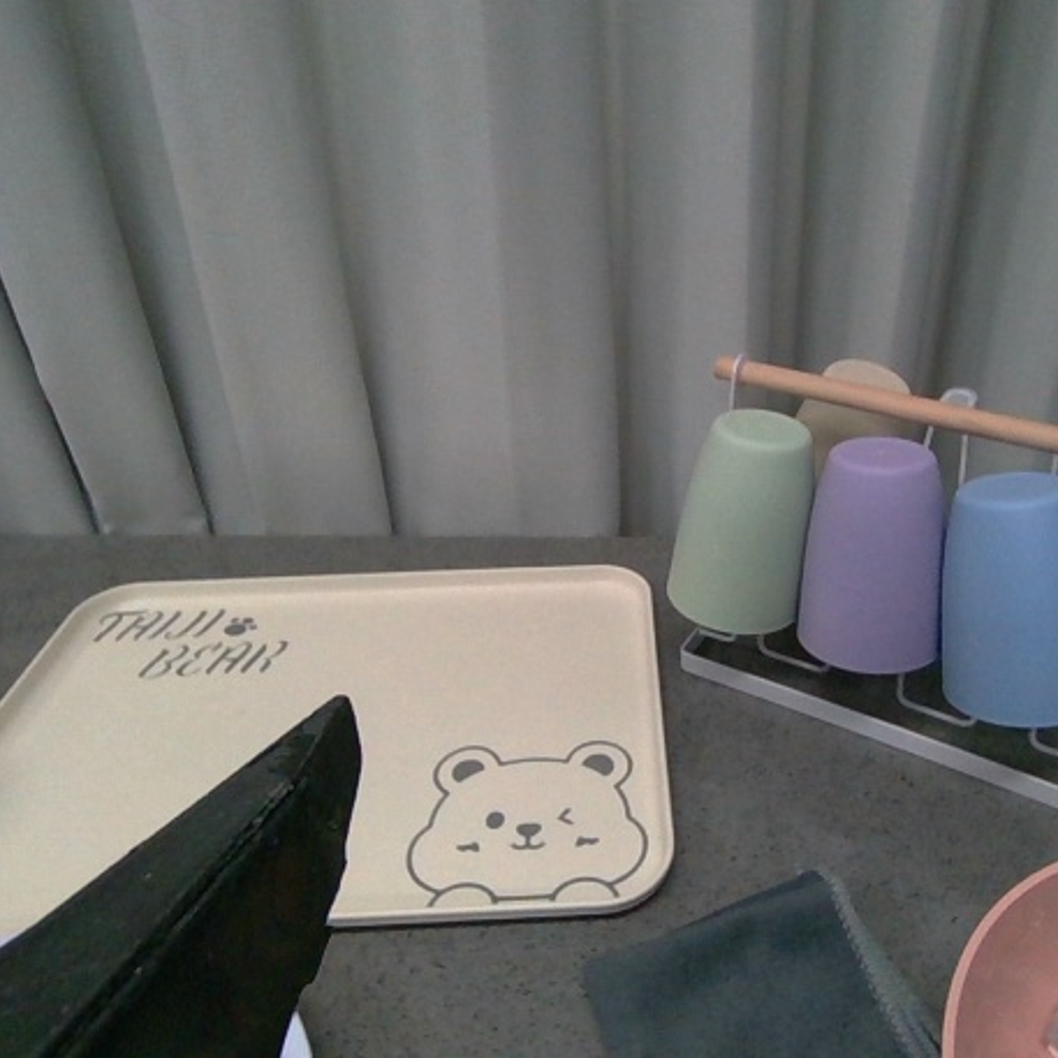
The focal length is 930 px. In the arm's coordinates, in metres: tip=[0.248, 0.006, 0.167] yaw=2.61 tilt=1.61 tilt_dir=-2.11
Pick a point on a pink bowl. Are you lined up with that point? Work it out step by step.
Pink bowl: pixel (1040, 941)
Going straight down, the gripper lands: below the image
Gap right in the image ≈ 0.126 m
Gap up in the image ≈ 0.138 m
Image right, in the arm's axes = (cos(yaw), sin(yaw)) = (cos(2.61), sin(2.61)) = (-0.862, 0.507)
Image up, in the arm's axes = (-sin(yaw), cos(yaw)) = (-0.507, -0.862)
Move = gap right × image right + gap up × image up = 0.126 × (-0.862, 0.507) + 0.138 × (-0.507, -0.862) = (-0.179, -0.055) m
Target = tip + move = (0.248, 0.006) + (-0.179, -0.055) = (0.069, -0.049) m
Distance to move = √((-0.179)² + (-0.055)²) = 0.187 m
Lined up (within 0.02 m)? 0.187 ≥ 0.02, so no
